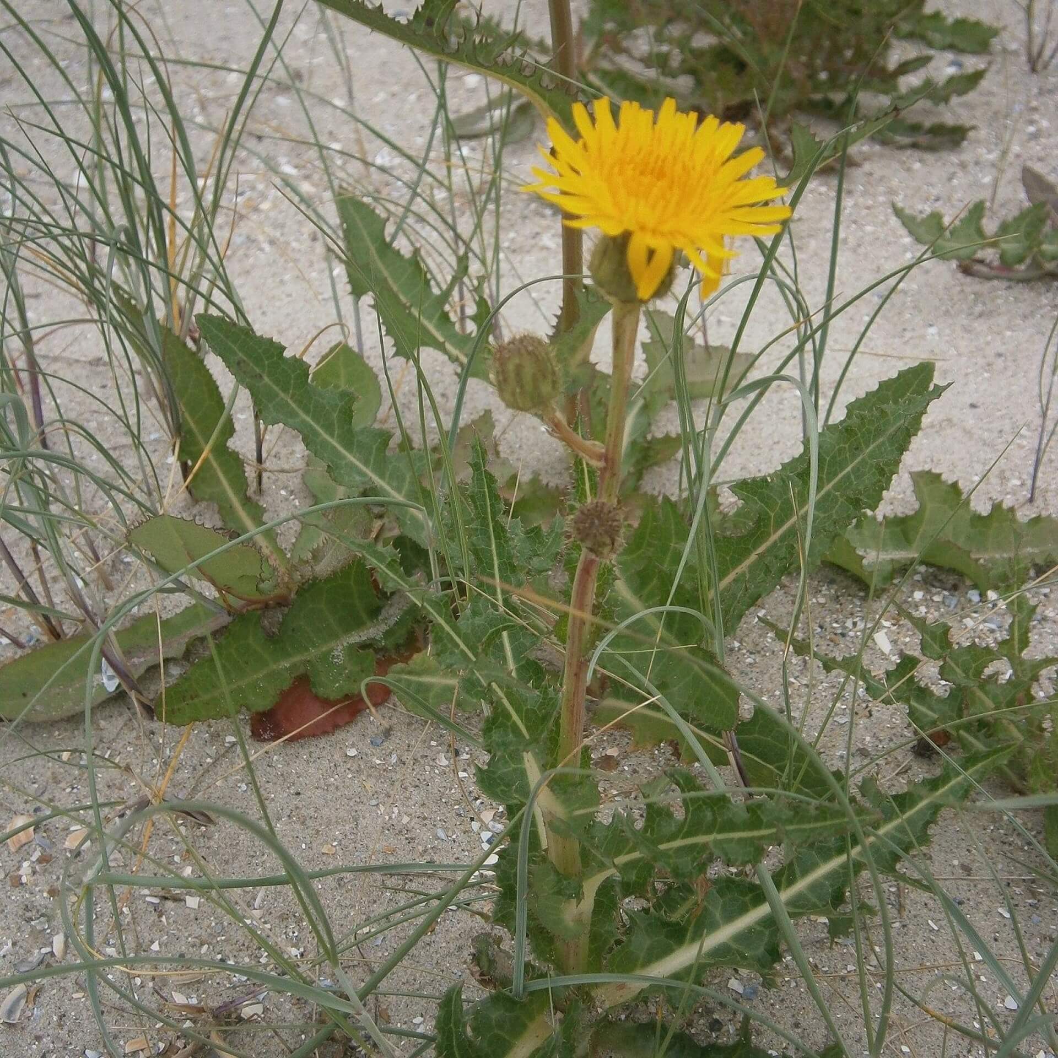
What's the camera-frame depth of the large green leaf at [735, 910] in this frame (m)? 0.362 metres
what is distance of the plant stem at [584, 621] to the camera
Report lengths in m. 0.331 metres
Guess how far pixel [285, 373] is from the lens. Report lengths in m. 0.444 metres
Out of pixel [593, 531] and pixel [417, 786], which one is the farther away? pixel [417, 786]
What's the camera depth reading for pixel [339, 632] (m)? 0.459 metres
